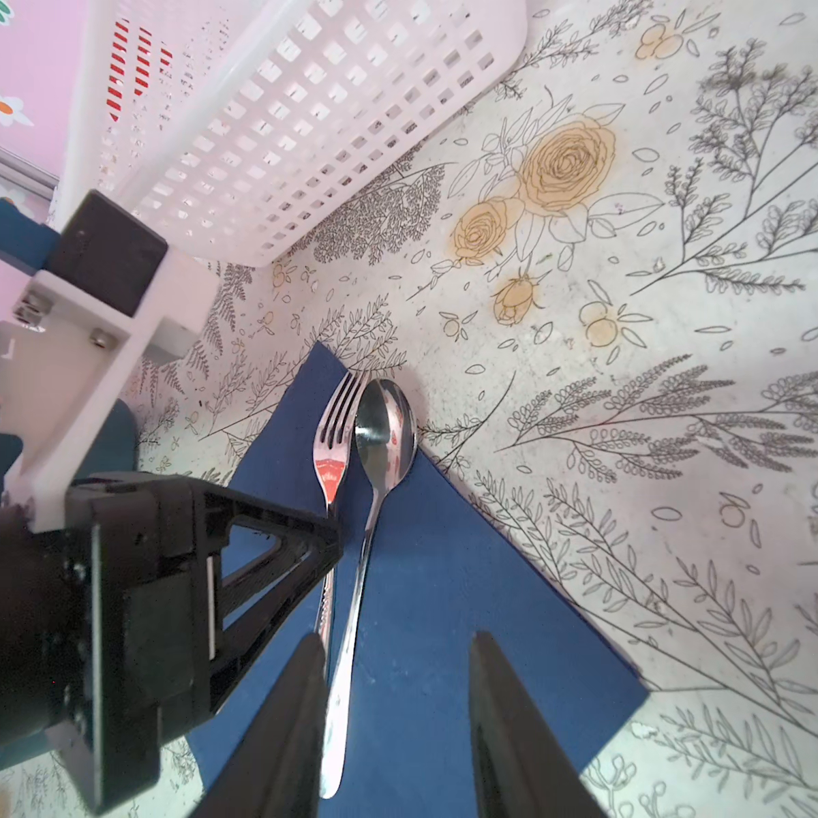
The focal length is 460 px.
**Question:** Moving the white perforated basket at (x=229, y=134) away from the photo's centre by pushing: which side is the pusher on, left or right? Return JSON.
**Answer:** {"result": "right"}

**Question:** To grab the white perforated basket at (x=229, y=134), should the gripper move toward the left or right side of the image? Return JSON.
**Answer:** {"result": "left"}

